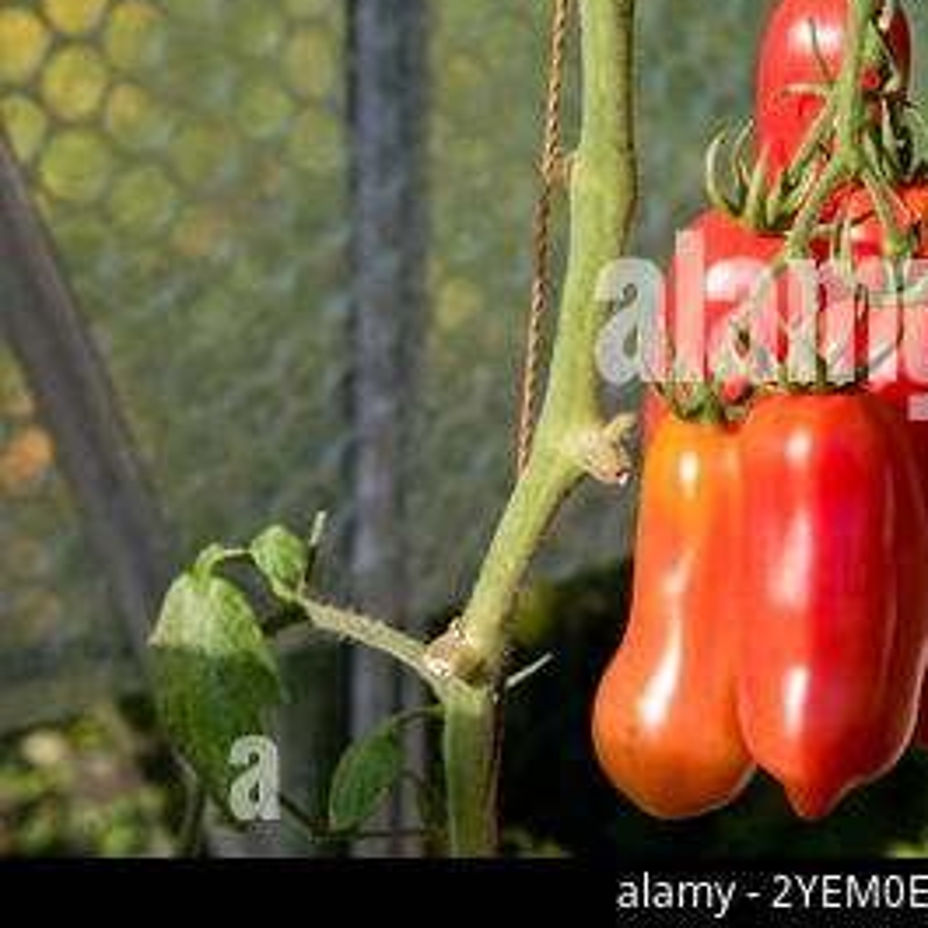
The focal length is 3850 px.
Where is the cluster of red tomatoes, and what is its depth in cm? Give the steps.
Pixel: (814, 509)
Edge pixels: (793, 803), (898, 12)
Span in pixels = √((898 − 793)² + (803 − 12)²) = 798 px
Real span ≈ 16.2 cm
Depth = focal length × real span ÷ span in pixels = 3850 × 16.2 ÷ 798 = 78.2 cm
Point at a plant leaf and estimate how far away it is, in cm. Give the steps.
Pixel: (211, 677)
Edge pixels: (201, 576), (225, 810)
Span in pixels = √((225 − 201)² + (810 − 576)²) = 235 px
Real span ≈ 5.3 cm
Depth = focal length × real span ÷ span in pixels = 3850 × 5.3 ÷ 235 = 86.8 cm
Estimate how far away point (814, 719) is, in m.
0.763
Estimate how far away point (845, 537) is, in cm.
76.6
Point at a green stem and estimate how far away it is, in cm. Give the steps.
Pixel: (365, 635)
Edge pixels: (295, 600), (435, 681)
Span in pixels = √((435 − 295)² + (681 − 600)²) = 162 px
Real span ≈ 3.4 cm
Depth = focal length × real span ÷ span in pixels = 3850 × 3.4 ÷ 162 = 80.8 cm
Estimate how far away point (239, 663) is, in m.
0.868
